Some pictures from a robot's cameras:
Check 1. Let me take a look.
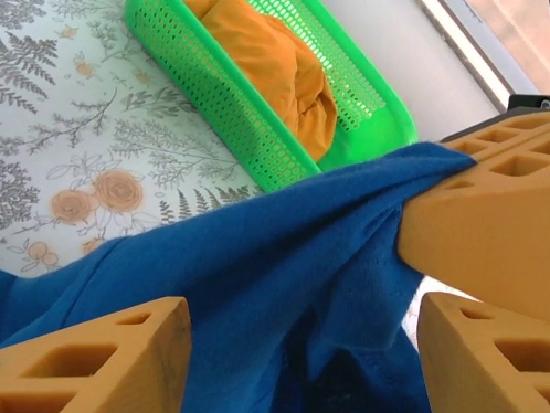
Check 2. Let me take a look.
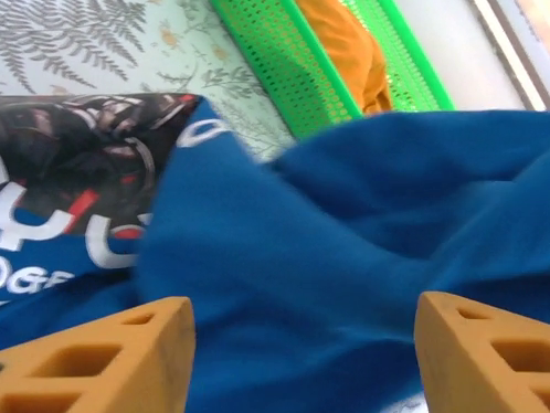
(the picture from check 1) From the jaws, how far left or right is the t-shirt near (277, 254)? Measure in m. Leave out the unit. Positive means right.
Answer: -0.007
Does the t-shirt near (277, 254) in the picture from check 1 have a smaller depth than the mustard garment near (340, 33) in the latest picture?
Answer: Yes.
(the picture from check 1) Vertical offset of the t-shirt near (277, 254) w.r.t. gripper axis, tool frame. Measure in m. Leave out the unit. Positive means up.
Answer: 0.003
